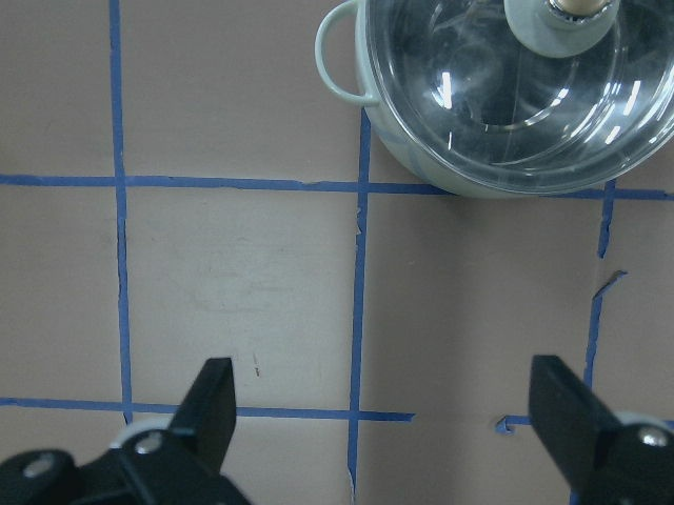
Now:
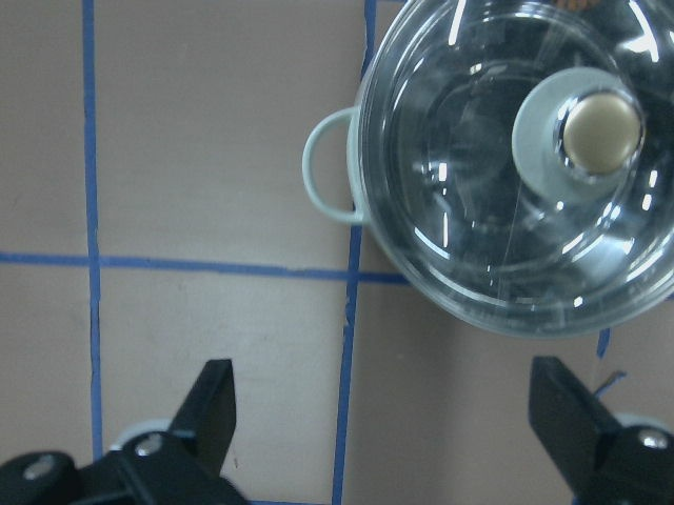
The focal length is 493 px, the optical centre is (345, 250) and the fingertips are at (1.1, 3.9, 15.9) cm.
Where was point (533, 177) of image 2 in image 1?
[524, 34]
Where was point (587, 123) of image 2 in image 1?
out of view
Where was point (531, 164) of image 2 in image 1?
[522, 22]
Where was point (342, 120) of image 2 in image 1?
[351, 7]
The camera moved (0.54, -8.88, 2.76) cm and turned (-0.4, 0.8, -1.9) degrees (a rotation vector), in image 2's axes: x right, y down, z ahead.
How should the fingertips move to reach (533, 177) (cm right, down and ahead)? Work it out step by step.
Same point in image 1: (524, 34)
Lens distortion: small
With the camera's turn undone = (524, 34) rotated by (0.4, -0.8, 1.9) degrees = (524, 37)
Disparity in y = 37 - 177 = -140 px
Pixels from centre = 37 - 250 = -213 px
Depth = (focal length * move down - pixels from centre * move ahead) / disparity = (493 * (-8.88) - (-213) * 2.76) / (-140) = (-4377.84 - (-587.88)) / (-140) = -3789.96 / (-140) = 27.1 cm
Right of the camera = (x - centre x) * depth / focal length = (533 - 345) * 27.1 / 493 = 10.3 cm
Down from the camera = (y - centre y) * depth / focal length = (177 - 250) * 27.1 / 493 = -4.0 cm
Offset = (right, down, depth) - fingertips = (10.3, -4.0, 27.1) - (1.1, 3.9, 15.9) = (9.2, -7.9, 11.2) cm
Between the fingers? no
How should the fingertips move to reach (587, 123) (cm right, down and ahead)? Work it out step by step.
Same point in image 1: out of view, so can't triangulate
Depth ≈ 24.1 cm
Right of the camera = (x - centre x) * depth / focal length = (587 - 345) * 24.1 / 493 = 11.8 cm
Down from the camera = (y - centre y) * depth / focal length = (123 - 250) * 24.1 / 493 = -6.2 cm
Offset = (right, down, depth) - fingertips = (11.8, -6.2, 24.1) - (1.1, 3.9, 15.9) = (10.7, -10.1, 8.2) cm
Between the fingers? no
